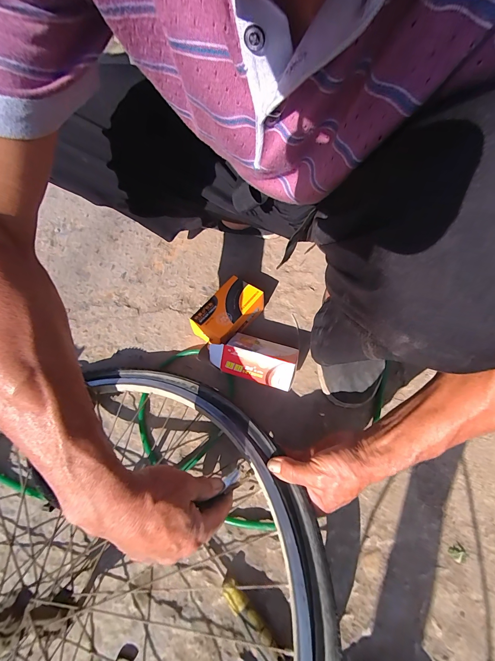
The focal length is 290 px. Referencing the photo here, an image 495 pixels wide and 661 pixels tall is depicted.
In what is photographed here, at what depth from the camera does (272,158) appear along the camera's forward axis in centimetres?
23.2

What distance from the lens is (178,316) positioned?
57.8 cm

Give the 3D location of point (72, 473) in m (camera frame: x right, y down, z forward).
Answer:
(-0.137, 0.112, 0.229)

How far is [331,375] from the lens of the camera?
45.7 centimetres

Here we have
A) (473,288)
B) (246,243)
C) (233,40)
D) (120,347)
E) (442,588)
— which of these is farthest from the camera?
(246,243)

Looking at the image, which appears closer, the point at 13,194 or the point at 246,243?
the point at 13,194

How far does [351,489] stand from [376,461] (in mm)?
41

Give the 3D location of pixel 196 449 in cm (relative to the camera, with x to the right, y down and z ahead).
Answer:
(-7.8, 18.0, 44.3)

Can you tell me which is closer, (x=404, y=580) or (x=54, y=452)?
(x=54, y=452)

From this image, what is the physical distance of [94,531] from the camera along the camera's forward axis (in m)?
0.243

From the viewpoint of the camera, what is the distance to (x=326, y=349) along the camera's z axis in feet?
1.251

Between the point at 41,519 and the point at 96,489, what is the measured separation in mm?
282

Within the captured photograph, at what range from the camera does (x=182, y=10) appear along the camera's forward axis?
0.168 metres

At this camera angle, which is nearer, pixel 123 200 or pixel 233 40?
pixel 233 40

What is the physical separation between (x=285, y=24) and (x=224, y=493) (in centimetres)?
40.1

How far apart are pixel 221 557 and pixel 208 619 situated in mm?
60

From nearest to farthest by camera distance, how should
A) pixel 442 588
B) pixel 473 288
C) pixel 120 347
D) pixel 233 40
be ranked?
1. pixel 473 288
2. pixel 233 40
3. pixel 442 588
4. pixel 120 347

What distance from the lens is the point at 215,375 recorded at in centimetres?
50.9

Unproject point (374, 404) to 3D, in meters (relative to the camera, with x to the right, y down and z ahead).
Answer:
(0.199, 0.116, 0.456)

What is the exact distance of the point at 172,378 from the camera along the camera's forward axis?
1.501ft

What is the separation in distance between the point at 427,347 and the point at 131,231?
73.6 centimetres

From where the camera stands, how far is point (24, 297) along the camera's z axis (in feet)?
0.740

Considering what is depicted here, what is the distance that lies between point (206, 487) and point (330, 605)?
6.13 inches
